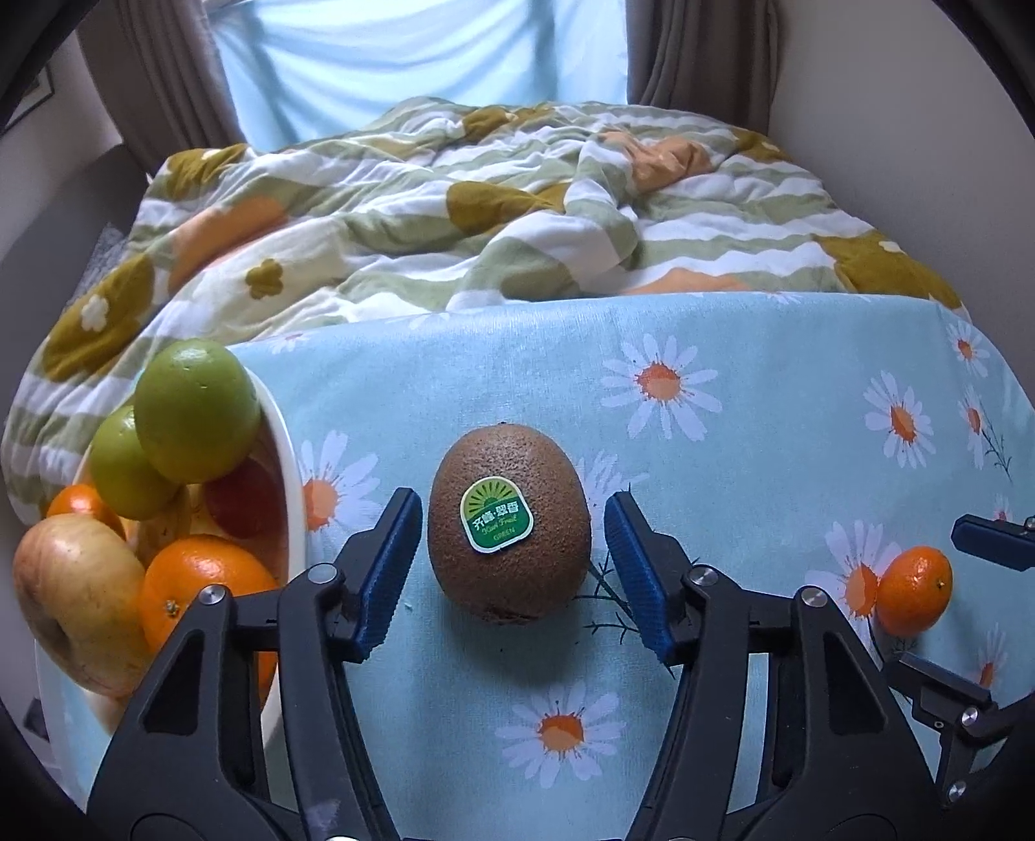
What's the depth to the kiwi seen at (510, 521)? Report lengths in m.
0.101m
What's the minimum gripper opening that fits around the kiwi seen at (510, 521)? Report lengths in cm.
4.7cm
